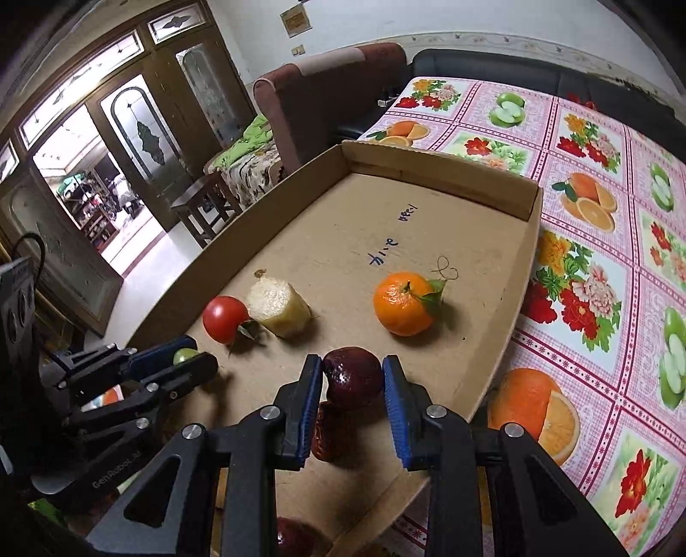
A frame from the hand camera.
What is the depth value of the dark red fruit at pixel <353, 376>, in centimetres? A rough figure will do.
11 centimetres

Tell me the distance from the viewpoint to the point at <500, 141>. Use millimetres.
239 millimetres

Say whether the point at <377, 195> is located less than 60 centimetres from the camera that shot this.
yes

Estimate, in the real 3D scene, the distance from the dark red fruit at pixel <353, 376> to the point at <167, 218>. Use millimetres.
3134 millimetres

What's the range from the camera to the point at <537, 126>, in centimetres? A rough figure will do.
22 centimetres

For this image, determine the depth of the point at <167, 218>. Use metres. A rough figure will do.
2.33 metres

